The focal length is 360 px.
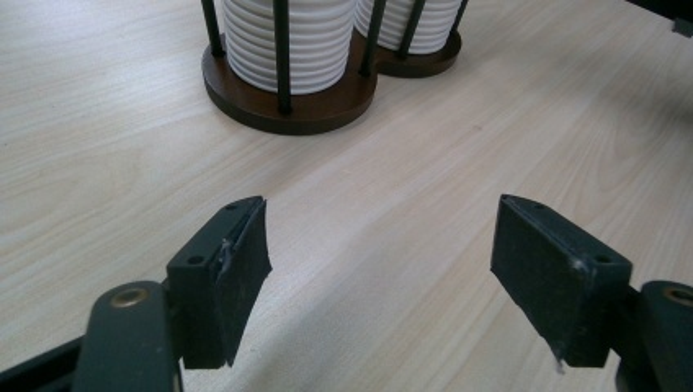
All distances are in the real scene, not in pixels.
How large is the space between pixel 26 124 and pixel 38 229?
6.6 centimetres

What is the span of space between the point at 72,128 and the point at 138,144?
0.03 metres

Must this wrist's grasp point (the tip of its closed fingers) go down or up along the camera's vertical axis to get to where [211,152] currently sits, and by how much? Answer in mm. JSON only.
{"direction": "up", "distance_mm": 30}

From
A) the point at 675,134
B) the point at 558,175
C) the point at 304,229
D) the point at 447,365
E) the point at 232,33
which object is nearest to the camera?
the point at 447,365

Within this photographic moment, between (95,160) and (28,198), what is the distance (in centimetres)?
3.0

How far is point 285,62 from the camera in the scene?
0.17 m

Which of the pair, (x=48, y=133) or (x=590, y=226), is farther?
(x=590, y=226)

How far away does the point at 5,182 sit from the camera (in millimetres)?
154

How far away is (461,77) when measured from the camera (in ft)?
0.87

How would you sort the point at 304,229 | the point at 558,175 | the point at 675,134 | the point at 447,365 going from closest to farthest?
the point at 447,365
the point at 304,229
the point at 558,175
the point at 675,134

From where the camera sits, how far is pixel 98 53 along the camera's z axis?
0.710ft

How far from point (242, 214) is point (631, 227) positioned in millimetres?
219

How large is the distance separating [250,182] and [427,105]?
0.13 meters

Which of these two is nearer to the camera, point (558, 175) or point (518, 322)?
point (518, 322)

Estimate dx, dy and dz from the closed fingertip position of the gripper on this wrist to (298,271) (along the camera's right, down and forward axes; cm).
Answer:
(-3.0, 2.5, 3.7)

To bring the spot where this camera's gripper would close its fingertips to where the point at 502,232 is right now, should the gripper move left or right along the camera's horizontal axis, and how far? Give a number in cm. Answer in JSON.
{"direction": "right", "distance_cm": 3.1}

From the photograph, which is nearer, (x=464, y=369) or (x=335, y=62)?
(x=464, y=369)

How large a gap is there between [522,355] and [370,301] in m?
0.07

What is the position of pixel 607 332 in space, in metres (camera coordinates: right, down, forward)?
(0.050, 0.026, 0.067)

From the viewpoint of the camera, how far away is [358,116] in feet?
0.70

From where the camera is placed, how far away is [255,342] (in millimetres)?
131

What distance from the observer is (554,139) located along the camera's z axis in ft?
0.78

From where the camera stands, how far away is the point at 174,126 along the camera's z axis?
18.9 cm

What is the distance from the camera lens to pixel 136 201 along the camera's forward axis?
6.23 inches

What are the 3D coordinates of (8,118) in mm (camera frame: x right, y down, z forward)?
(-168, -39, 175)

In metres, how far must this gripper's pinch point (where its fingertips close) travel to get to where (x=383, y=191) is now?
0.07

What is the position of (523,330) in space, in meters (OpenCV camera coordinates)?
(0.076, 0.058, 0.151)
